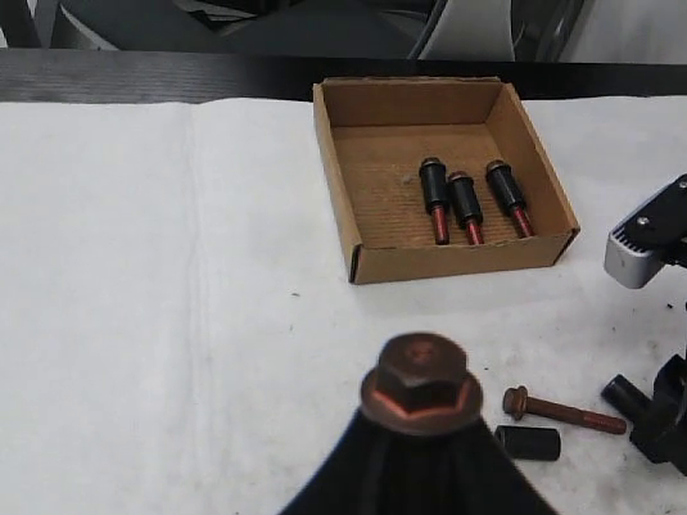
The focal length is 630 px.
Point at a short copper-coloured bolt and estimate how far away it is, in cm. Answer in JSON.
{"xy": [420, 392], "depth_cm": 9.8}
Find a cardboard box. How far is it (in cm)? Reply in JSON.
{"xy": [378, 125], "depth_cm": 50.2}
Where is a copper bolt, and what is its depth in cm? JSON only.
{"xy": [518, 403], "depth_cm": 36.4}
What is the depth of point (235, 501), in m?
0.32
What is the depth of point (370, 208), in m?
0.45
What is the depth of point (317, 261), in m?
0.42
